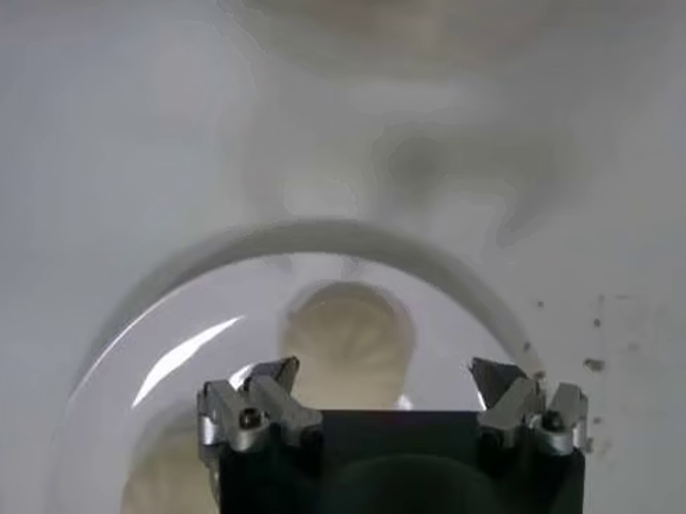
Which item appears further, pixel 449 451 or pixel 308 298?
pixel 308 298

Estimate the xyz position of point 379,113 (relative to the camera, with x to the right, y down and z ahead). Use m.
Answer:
(0.026, -0.100, 0.323)

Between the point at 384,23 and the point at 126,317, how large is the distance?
0.268m

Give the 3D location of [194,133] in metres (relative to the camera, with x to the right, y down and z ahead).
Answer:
(-0.100, -0.084, 0.318)

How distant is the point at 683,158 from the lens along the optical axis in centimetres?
33.2

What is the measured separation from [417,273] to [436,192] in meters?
0.058

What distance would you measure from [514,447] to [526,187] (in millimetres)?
222

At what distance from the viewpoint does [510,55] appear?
32.9 centimetres

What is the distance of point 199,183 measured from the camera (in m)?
0.317

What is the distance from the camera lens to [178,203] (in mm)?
316

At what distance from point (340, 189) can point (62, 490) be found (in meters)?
0.256

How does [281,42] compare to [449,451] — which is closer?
[449,451]

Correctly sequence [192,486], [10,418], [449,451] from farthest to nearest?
1. [10,418]
2. [192,486]
3. [449,451]

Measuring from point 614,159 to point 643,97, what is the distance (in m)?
0.053

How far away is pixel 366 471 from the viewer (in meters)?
0.136

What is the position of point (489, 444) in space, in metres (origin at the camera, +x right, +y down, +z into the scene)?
(0.049, 0.062, 0.150)

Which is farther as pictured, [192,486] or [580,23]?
[580,23]

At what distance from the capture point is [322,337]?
0.299 metres

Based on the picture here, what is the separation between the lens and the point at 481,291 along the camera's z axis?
0.322 meters

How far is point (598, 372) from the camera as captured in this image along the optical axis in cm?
32.5

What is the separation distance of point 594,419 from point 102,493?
0.336 meters

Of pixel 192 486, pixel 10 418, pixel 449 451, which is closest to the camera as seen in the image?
pixel 449 451

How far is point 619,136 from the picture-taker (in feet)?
1.085
